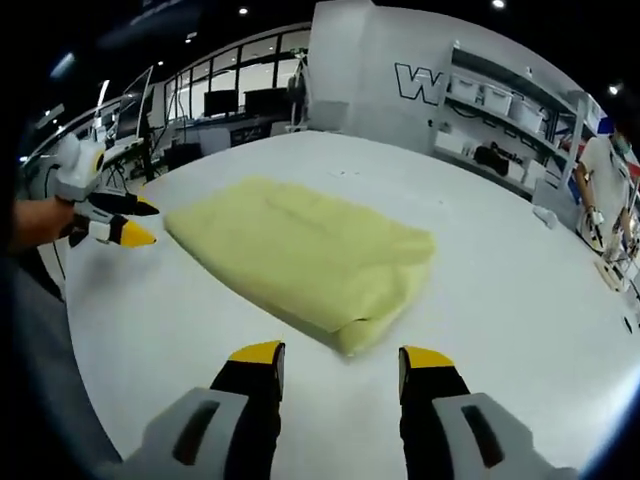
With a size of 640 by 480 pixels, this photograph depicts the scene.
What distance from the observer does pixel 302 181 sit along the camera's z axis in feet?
1.673

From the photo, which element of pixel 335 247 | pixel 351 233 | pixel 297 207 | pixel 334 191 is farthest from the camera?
pixel 334 191

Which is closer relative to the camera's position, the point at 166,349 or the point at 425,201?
the point at 166,349

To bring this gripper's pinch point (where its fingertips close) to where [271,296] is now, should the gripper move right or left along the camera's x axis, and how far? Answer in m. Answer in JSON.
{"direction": "left", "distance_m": 0.072}

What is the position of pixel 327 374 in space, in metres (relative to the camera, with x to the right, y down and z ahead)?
(-0.004, 0.099, 0.149)

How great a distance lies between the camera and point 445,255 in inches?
12.72

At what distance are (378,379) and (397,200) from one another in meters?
0.435

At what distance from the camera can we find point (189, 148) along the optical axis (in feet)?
6.128

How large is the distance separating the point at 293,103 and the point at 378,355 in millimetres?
2720

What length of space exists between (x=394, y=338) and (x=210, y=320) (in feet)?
0.583

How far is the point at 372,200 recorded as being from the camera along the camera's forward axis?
464 millimetres

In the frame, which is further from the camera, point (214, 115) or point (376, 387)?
point (214, 115)

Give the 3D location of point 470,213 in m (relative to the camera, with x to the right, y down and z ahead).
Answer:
(0.420, -0.114, 0.536)

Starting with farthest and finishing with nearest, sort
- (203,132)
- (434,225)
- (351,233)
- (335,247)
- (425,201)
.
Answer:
1. (203,132)
2. (425,201)
3. (434,225)
4. (351,233)
5. (335,247)

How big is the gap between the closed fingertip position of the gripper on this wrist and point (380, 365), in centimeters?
6.4

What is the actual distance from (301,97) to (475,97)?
1.909 meters

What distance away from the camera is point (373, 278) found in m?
0.236

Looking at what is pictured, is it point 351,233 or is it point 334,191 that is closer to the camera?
point 351,233

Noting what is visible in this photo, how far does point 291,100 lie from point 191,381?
2.770 m

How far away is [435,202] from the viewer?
0.548 metres

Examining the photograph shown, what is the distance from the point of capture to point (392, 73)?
161.9 centimetres

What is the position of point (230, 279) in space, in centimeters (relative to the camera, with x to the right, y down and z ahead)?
(-11.2, 3.1, 21.3)

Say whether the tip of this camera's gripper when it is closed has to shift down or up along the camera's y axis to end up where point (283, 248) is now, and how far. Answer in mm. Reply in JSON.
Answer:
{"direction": "up", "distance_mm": 59}

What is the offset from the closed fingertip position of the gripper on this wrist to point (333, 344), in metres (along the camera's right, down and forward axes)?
(-0.010, 0.027, 0.046)

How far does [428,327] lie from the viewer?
200 millimetres

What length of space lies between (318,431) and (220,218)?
318 millimetres

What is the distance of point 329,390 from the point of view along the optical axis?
0.453ft
